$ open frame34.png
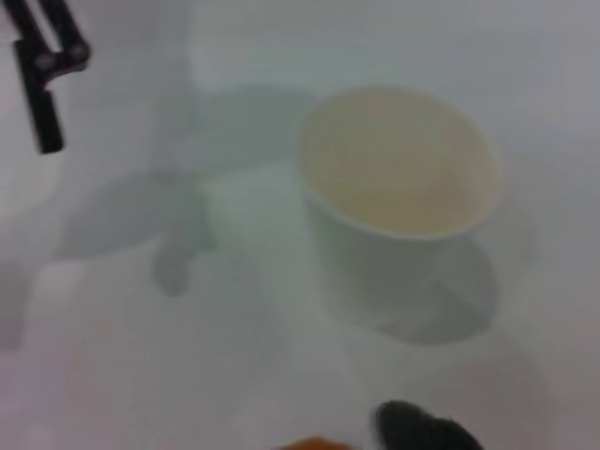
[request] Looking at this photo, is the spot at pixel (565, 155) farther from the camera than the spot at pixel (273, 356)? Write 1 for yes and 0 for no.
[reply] 1
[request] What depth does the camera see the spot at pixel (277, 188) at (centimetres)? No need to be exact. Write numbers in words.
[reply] thirty centimetres
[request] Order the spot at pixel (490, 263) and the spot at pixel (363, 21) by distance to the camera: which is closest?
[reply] the spot at pixel (490, 263)
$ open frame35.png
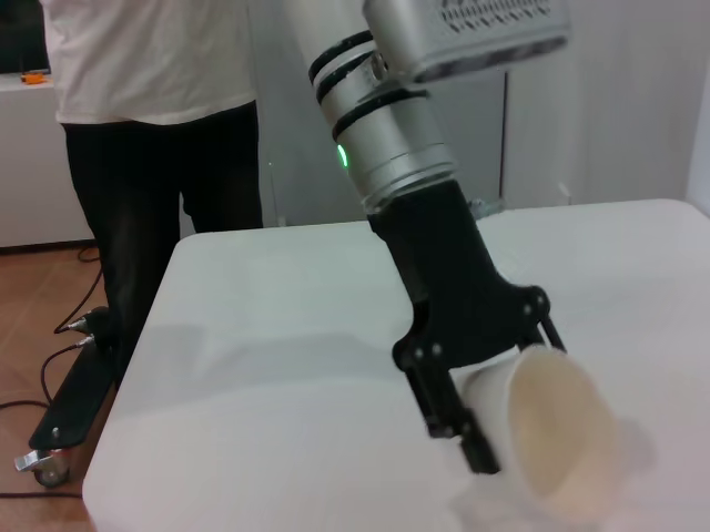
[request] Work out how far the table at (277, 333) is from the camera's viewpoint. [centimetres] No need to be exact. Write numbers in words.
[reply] fifty-eight centimetres
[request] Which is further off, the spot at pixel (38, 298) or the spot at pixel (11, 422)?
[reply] the spot at pixel (38, 298)
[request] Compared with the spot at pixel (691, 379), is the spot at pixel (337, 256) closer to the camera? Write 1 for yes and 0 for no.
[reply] 0
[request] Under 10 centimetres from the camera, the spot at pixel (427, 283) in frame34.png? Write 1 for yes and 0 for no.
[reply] 0
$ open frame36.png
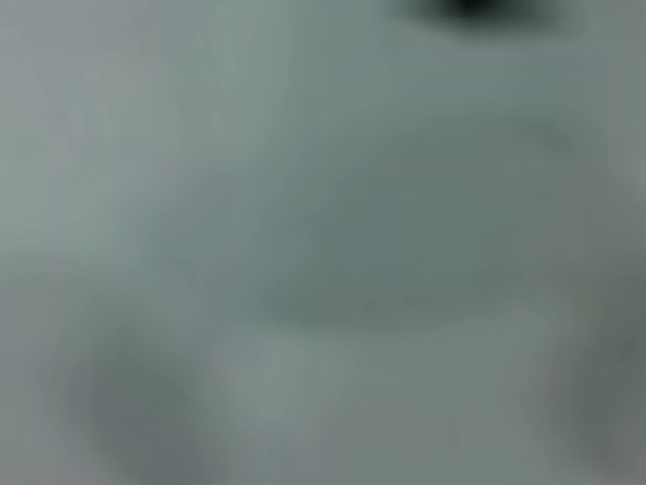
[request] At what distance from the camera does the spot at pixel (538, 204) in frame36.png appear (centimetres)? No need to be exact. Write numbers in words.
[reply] twenty-eight centimetres
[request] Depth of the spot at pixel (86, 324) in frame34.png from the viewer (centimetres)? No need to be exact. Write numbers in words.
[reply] twenty-five centimetres
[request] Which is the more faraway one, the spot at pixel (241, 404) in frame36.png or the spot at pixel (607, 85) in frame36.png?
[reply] the spot at pixel (607, 85) in frame36.png
